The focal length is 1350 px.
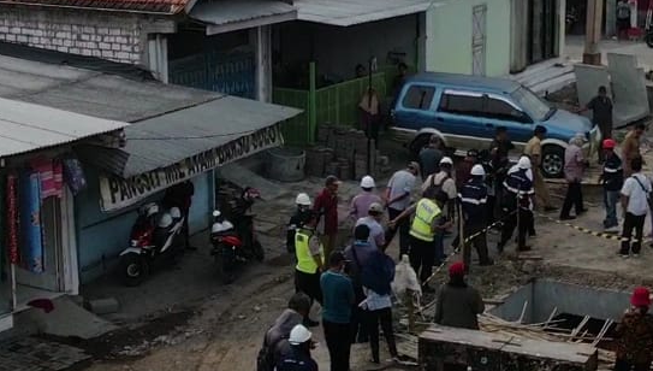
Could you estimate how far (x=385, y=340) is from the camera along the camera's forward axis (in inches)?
607

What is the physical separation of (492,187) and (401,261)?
3.56 m

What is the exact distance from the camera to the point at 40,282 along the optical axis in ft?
53.4

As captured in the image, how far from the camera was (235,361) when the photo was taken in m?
15.5

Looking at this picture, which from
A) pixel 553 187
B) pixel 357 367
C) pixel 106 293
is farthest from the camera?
pixel 553 187

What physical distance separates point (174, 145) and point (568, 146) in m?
7.19

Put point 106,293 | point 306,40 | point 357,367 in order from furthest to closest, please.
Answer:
point 306,40 > point 106,293 > point 357,367

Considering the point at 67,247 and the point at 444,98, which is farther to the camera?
the point at 444,98

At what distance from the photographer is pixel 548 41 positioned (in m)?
32.1

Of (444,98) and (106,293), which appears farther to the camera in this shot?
(444,98)

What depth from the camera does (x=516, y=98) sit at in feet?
77.8

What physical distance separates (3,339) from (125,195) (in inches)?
82.6

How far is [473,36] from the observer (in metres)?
28.3

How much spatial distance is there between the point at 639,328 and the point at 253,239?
708 cm

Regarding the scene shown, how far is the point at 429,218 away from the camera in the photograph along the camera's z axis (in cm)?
1652

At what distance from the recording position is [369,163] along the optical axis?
76.3ft

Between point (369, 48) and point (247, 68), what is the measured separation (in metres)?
4.60

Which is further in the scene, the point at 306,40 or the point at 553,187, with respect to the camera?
the point at 306,40

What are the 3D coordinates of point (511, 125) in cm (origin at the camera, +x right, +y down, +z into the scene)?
(323, -104, 2342)

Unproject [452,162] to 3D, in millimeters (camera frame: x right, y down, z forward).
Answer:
(1941, -358, 20693)

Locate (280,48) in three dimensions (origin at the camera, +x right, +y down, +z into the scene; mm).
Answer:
(-885, -2655, 26292)

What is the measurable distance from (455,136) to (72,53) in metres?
7.02

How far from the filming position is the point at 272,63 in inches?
1003
